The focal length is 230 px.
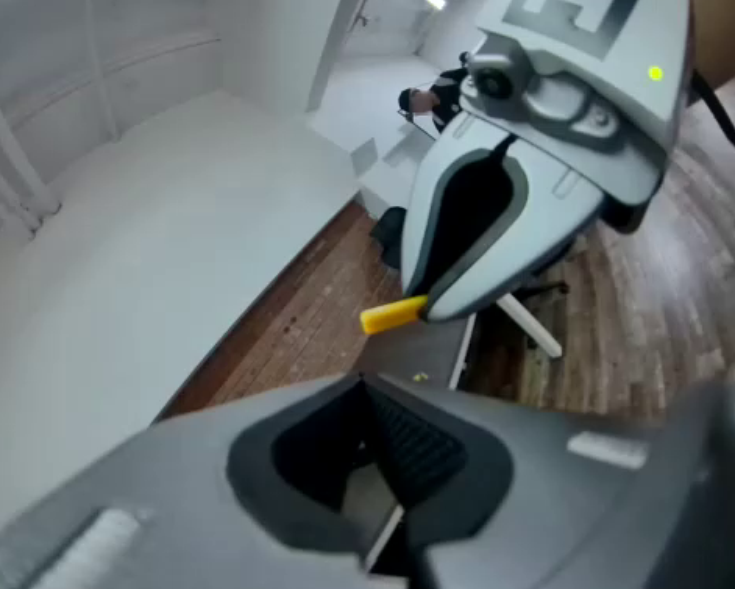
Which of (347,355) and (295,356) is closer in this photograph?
(295,356)

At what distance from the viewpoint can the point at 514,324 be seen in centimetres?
149.4

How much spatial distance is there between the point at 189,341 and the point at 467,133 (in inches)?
50.32

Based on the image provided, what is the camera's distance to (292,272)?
1.411m

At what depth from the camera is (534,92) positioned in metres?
0.067

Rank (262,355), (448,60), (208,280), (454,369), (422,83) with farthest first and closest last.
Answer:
(448,60) > (422,83) > (262,355) > (208,280) > (454,369)

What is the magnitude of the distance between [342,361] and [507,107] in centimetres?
141.8

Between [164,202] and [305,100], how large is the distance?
1.200 m

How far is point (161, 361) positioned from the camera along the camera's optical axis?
87.0cm

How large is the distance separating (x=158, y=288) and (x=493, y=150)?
138.9cm

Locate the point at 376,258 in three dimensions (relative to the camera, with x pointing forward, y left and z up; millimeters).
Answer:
(1719, -71, 263)

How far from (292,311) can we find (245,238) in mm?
508

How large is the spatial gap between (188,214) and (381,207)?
52.66 inches

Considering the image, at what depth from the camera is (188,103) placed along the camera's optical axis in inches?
47.69

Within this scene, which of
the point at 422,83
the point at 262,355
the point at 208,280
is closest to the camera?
the point at 208,280

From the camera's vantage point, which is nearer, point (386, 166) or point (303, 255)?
point (303, 255)

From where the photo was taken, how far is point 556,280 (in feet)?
4.335

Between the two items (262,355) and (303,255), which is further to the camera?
(303,255)

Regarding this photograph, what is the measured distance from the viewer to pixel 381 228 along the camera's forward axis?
153.1 cm

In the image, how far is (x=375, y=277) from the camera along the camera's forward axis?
5.465 ft

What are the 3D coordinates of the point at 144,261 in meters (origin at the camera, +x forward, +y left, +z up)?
(0.916, 1.157, 0.133)

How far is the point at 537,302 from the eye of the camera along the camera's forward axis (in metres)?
1.388

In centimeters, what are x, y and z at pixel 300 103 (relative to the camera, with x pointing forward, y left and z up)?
(135.2, 48.1, 140.0)
